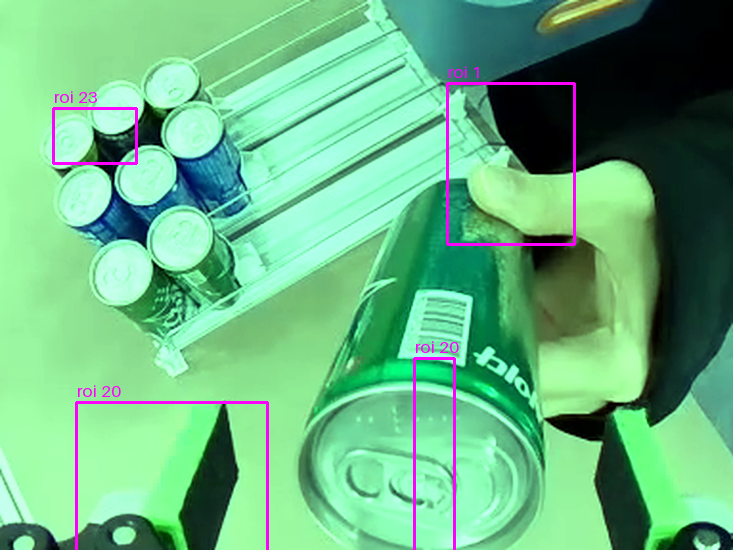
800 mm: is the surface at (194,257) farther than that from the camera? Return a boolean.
False
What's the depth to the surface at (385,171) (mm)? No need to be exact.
666
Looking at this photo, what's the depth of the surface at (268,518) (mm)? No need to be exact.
584
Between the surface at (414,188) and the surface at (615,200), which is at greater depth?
surface at (414,188)
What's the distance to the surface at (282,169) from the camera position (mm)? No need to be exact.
672
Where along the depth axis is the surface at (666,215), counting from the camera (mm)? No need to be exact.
262
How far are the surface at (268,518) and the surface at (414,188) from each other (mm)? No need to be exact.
336
